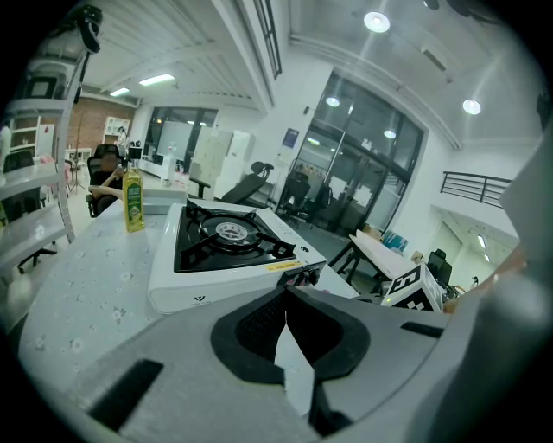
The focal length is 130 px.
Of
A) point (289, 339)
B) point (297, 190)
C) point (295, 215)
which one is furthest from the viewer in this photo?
point (295, 215)

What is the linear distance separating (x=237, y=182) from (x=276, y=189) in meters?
0.96

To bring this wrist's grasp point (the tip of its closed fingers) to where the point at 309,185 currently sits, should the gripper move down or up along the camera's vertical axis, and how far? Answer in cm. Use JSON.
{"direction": "up", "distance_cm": 78.7}

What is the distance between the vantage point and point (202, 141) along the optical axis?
102.02 inches

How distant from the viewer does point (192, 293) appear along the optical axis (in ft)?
0.42

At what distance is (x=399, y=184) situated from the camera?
321.9 centimetres

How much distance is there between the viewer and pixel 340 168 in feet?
10.44

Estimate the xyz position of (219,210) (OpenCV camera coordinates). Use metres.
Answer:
(-0.166, -0.031, 0.331)

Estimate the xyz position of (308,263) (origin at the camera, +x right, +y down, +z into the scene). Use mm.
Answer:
(55, 85, 258)

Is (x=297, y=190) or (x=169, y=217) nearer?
(x=169, y=217)

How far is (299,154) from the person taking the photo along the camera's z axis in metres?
3.05

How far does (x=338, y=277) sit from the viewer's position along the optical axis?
1.229 feet

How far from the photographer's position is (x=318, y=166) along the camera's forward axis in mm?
3162

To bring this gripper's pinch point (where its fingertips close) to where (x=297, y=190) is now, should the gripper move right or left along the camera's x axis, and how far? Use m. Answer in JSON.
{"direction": "right", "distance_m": 0.315}

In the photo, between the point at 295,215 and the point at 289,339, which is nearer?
the point at 289,339

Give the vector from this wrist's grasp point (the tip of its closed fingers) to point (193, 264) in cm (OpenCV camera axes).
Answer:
(-12.9, 0.4, 4.4)

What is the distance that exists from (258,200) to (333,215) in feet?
6.89

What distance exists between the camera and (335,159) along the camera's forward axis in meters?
3.12

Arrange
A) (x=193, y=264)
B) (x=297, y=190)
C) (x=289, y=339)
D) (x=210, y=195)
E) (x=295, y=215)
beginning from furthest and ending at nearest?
1. (x=295, y=215)
2. (x=210, y=195)
3. (x=297, y=190)
4. (x=289, y=339)
5. (x=193, y=264)

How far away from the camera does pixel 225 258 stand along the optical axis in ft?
0.63

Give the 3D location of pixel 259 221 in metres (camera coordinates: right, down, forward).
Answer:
(-0.063, -0.003, 0.369)

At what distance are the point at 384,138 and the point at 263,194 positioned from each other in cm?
387.3

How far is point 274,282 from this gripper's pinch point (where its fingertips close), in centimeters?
11.0

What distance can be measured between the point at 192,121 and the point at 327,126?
13.373ft

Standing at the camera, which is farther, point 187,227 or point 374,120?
point 374,120

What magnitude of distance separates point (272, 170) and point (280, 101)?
1812 millimetres

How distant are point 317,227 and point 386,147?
3.20 meters
